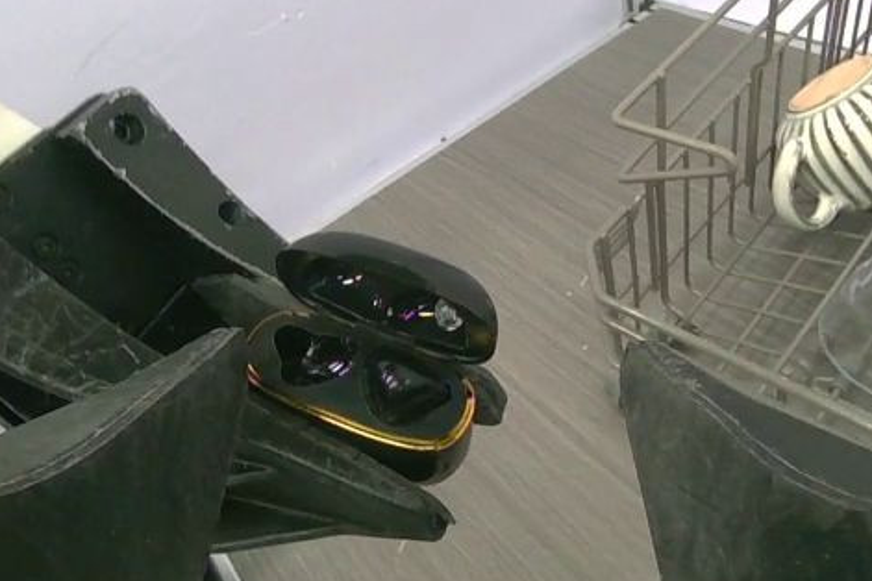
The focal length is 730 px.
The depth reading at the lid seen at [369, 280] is 15.7 cm.
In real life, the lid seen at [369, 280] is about 5.2 cm long.
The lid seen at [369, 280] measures 1.9 cm across.
